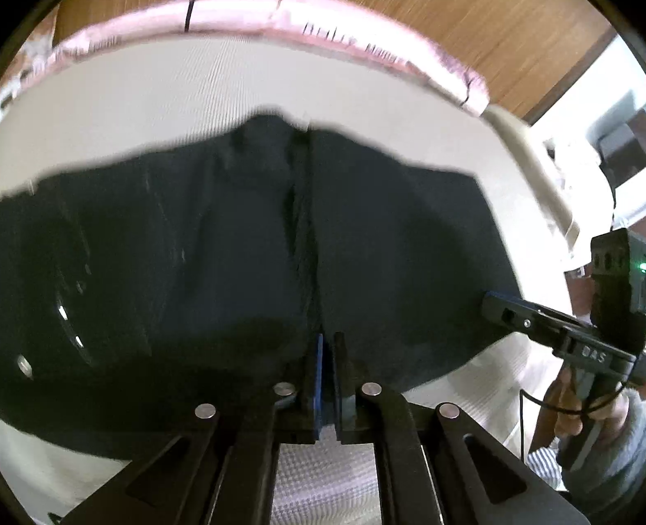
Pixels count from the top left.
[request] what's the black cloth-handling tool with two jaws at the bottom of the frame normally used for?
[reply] gripping and picking up objects
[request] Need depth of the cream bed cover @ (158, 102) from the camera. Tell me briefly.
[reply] Its depth is about 18.5 centimetres.
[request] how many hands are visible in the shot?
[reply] One hand is visible.
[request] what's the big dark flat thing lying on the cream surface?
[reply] a piece of black fabric
